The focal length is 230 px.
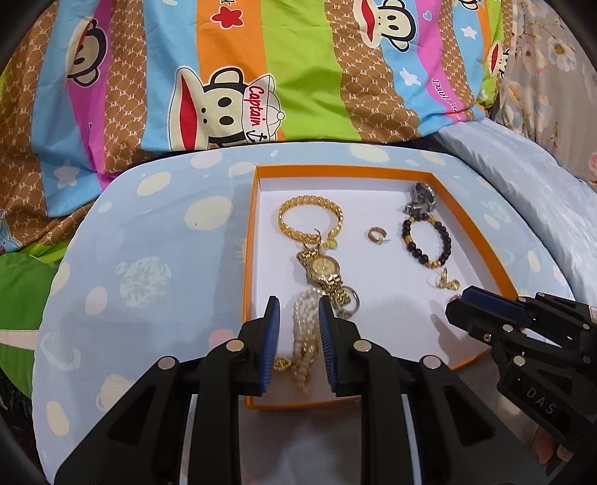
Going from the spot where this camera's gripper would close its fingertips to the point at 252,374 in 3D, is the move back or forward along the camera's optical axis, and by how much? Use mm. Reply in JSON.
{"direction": "back", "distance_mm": 63}

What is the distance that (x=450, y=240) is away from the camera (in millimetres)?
191

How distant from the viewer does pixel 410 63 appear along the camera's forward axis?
0.41 m

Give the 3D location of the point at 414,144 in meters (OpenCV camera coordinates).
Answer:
(0.251, -0.211, 0.418)

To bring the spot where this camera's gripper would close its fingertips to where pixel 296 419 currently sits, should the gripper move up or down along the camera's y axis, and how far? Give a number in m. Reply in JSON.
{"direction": "down", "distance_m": 0.066}

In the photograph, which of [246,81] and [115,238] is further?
[246,81]

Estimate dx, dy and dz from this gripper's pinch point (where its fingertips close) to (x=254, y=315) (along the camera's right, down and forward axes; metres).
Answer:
(-0.028, 0.012, 0.009)

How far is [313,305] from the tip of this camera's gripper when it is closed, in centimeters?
1.8

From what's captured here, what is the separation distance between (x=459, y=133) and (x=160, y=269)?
0.58 meters

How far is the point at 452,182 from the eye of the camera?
11.34 inches

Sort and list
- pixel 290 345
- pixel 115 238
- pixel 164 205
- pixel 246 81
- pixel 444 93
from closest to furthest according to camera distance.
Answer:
1. pixel 290 345
2. pixel 115 238
3. pixel 164 205
4. pixel 246 81
5. pixel 444 93

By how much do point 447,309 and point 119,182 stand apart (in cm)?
41.5

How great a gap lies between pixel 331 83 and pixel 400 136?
0.18 metres

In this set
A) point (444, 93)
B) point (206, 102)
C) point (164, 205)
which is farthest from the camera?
point (444, 93)

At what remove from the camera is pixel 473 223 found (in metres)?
0.18

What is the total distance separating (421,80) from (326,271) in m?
0.58

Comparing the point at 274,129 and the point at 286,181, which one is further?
the point at 274,129

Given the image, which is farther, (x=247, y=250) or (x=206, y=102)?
(x=206, y=102)

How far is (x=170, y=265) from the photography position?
170 millimetres

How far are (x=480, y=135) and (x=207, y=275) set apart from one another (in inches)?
25.68

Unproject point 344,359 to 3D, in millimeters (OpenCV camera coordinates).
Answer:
(16, 42, 74)

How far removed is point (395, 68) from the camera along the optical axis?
0.40 meters

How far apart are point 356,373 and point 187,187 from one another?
25.6cm

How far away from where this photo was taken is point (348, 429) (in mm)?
97

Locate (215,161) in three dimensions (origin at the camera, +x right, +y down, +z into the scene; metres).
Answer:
(-0.112, -0.110, 0.284)

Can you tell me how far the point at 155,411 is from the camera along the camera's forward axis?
0.04 metres

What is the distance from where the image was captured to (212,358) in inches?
2.69
